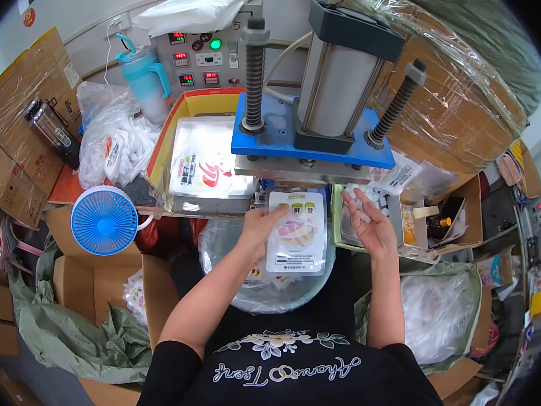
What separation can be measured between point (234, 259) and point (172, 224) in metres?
0.76

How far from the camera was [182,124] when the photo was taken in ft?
1.57

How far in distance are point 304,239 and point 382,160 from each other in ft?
0.69

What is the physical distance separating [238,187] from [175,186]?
0.15 metres

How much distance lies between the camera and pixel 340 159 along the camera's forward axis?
0.860ft

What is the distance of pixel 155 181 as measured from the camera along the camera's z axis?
0.41 meters

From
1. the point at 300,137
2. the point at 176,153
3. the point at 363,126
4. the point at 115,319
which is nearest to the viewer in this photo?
the point at 300,137

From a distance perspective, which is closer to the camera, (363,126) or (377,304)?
(363,126)

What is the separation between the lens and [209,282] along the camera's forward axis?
30.9cm

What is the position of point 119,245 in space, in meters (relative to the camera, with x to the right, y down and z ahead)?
(-0.358, 0.100, 0.389)

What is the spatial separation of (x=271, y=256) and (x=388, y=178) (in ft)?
1.03

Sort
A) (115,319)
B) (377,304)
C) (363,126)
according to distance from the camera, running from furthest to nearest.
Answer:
1. (115,319)
2. (377,304)
3. (363,126)

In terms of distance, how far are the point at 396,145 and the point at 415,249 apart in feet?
0.83

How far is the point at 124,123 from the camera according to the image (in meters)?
0.46

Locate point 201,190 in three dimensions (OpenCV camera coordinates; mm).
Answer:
(-152, -27, 439)

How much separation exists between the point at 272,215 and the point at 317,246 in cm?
11.1

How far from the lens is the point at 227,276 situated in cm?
31.4

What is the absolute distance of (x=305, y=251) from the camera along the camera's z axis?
395 mm

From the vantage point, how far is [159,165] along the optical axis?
1.379ft

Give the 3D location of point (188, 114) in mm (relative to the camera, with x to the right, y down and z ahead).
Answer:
(-249, -275, 560)

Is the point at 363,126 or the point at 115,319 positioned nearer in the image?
the point at 363,126

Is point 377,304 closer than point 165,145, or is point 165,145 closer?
point 377,304

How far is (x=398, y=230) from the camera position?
1.400 ft
